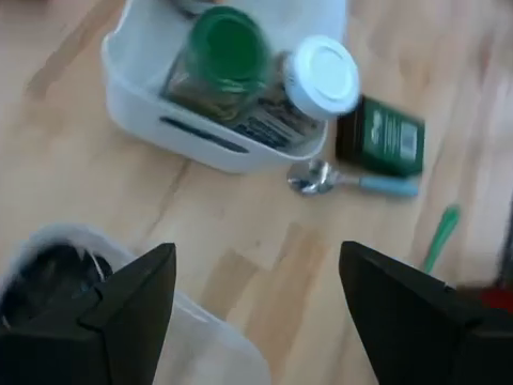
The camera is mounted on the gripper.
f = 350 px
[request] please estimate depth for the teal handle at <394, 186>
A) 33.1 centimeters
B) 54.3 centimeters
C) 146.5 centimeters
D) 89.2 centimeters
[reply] A) 33.1 centimeters
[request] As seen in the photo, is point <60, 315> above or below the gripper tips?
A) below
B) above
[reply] A) below
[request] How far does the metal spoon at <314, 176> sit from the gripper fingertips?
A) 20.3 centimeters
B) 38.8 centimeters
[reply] A) 20.3 centimeters
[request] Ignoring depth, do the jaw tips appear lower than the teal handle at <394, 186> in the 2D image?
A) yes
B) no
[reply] A) yes
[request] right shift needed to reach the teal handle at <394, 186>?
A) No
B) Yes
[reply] B) Yes
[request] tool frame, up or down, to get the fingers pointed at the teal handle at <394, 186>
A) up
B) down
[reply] B) down
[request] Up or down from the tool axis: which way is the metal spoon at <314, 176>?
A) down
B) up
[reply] A) down
